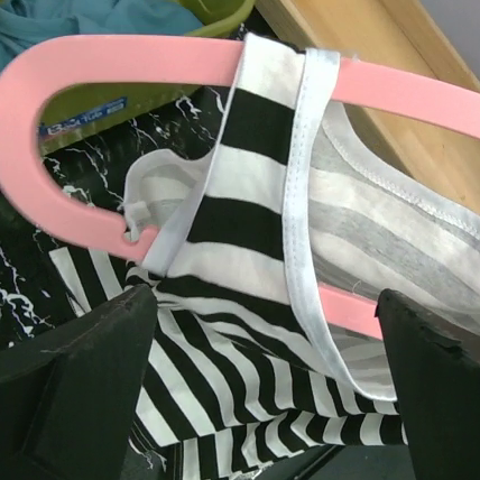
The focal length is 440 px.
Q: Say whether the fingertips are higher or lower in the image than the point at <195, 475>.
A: Higher.
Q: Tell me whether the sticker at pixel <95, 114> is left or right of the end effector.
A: Left.
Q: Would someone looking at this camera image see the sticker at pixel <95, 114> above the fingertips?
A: Yes.
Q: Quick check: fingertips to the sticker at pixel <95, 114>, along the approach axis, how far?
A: Approximately 31.1cm.
